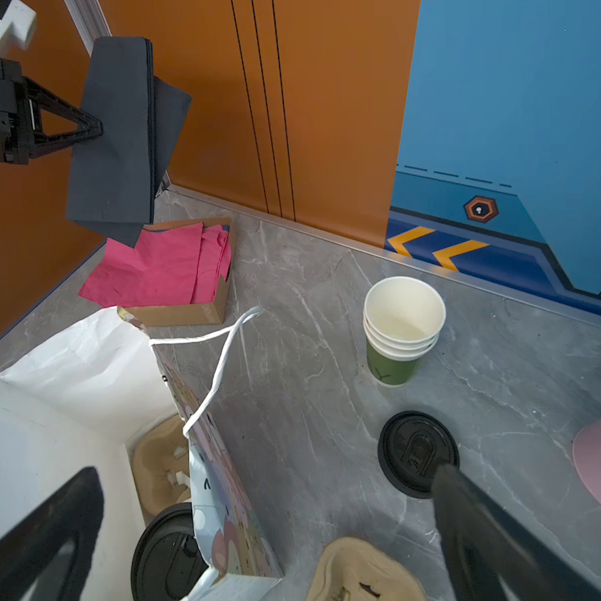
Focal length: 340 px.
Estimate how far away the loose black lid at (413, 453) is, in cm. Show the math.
Real size ≈ 9.0 cm
Endpoints: (390, 482), (440, 422)
Apparent size = √((440 − 390)² + (482 − 422)²) = 78 px
Depth = focal length × real size / apparent size = 340 × 9.0 / 78 = 39.2 cm
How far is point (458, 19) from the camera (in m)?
0.385
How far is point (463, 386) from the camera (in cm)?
46.9
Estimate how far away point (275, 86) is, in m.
0.563
